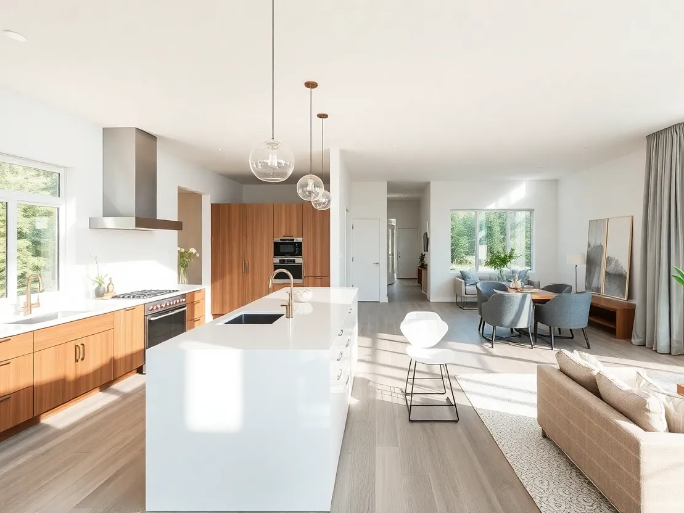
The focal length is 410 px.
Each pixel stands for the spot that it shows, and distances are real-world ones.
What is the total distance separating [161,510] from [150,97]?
347cm

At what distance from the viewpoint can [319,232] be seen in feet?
25.1

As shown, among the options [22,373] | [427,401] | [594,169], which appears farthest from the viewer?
[594,169]

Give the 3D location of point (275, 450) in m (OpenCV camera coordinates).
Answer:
(-0.33, 0.98, 2.10)

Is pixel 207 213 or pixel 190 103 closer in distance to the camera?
pixel 190 103

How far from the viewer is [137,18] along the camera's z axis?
262cm

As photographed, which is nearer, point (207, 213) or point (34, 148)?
point (34, 148)

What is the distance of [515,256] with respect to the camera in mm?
9241

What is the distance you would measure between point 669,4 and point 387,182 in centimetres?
762

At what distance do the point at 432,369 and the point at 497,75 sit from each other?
9.98 ft

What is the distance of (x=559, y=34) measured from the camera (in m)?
2.79

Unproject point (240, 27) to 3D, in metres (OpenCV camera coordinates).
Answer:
(-0.66, -1.50, 2.73)

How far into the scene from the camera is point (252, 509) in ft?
6.94

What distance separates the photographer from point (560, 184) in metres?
9.19

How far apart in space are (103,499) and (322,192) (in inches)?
125

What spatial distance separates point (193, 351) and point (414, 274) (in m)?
14.0

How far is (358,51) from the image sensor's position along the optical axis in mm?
3037

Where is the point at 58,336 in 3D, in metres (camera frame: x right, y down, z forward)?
(-2.26, 0.64, 3.38)

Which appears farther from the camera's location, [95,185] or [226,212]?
[226,212]

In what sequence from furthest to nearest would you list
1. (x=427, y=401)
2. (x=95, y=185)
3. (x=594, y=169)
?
1. (x=594, y=169)
2. (x=95, y=185)
3. (x=427, y=401)

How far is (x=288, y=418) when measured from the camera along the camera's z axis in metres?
2.11

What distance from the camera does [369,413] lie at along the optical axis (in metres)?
3.39

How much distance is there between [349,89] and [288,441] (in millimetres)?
2988
